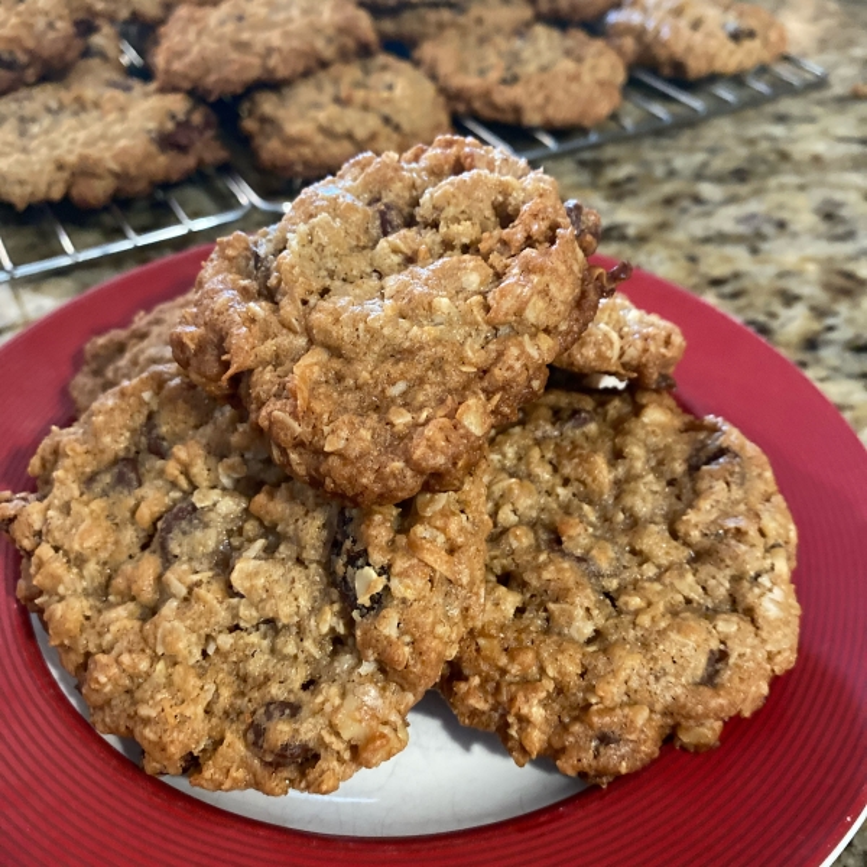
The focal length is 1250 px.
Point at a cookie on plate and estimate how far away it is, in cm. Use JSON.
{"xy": [393, 314], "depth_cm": 21.4}
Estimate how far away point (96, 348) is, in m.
0.281
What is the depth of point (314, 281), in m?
0.225
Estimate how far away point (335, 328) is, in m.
0.215
